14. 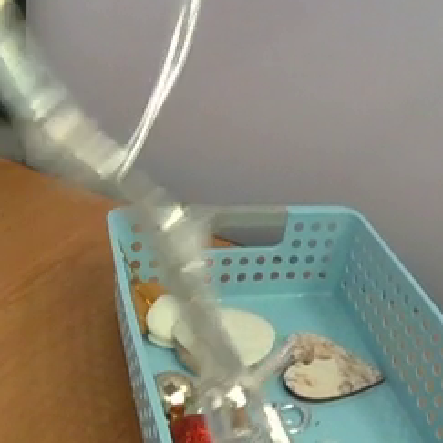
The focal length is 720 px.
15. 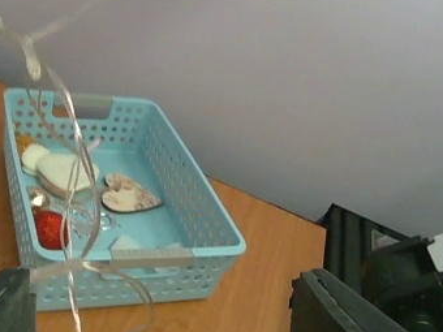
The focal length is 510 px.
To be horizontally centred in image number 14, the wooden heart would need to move left.
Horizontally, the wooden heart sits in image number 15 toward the left.
